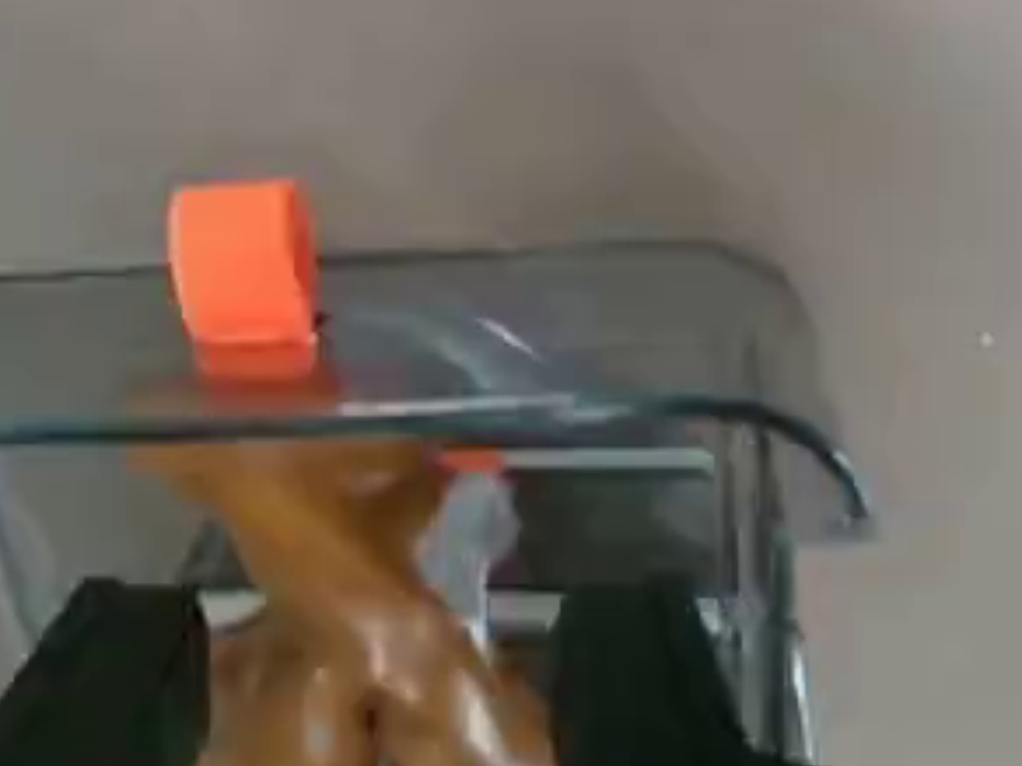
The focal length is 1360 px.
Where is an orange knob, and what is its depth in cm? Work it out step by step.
Position in the image: (246, 267)
Endpoints: (243, 183), (243, 379)
Span in pixels = 379 − 183 = 196 px
Physical span ≈ 2.3 cm
Distance = focal length × physical span / span in pixels = 1360 × 2.3 / 196 = 16.0 cm
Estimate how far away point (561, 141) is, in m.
0.275
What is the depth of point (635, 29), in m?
0.263
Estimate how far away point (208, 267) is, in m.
0.152
